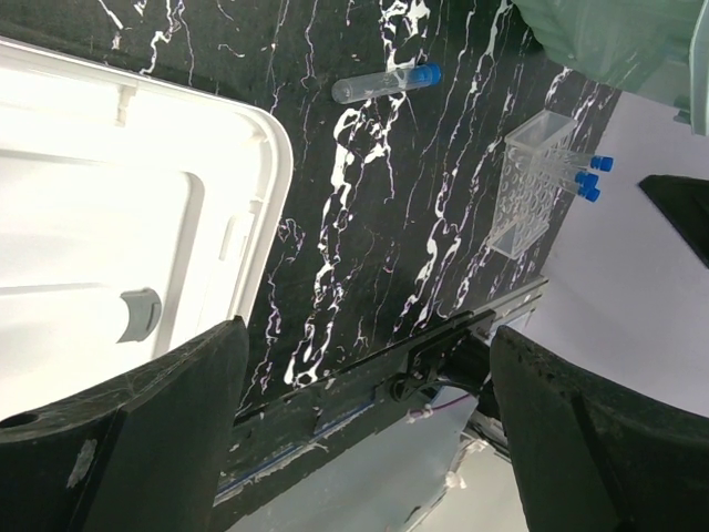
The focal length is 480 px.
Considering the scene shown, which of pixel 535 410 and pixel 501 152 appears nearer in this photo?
pixel 535 410

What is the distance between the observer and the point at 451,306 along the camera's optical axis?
1.755 ft

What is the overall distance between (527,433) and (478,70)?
12.16 inches

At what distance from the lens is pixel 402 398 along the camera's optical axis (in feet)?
1.77

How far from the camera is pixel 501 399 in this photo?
0.13m

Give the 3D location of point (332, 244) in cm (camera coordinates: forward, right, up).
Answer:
(32.2, -1.4, 1.4)

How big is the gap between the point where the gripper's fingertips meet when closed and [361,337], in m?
0.27

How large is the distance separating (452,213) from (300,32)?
0.791ft

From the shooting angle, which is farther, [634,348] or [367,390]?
[634,348]

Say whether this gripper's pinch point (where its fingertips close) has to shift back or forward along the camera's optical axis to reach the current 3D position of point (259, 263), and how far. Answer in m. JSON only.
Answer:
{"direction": "forward", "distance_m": 0.106}

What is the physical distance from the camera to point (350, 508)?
1.995 feet

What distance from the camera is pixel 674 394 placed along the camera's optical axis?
2.226ft

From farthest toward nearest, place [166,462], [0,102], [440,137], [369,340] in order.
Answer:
[369,340] > [440,137] > [0,102] > [166,462]

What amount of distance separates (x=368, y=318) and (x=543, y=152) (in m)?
0.23

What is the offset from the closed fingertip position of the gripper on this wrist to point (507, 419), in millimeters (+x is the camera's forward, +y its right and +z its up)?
(-23, 38, -22)

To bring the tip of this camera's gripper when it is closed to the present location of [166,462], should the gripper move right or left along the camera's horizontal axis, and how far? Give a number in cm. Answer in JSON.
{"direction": "left", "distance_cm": 4.0}

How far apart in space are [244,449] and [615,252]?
1.979 ft

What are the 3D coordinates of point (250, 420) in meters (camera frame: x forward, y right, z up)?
(0.349, -0.075, -0.112)

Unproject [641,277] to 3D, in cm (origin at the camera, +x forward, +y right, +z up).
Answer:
(68.2, 42.2, -1.7)

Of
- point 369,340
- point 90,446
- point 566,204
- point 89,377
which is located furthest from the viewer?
point 566,204

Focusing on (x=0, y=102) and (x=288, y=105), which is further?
(x=288, y=105)

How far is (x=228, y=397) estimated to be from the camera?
5.21 inches

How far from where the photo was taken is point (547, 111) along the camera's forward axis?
47.2cm

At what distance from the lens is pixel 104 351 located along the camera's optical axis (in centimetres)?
22.4

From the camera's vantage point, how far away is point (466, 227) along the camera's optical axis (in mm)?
468

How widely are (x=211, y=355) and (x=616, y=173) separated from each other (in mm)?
714

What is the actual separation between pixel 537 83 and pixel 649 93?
4.79 inches
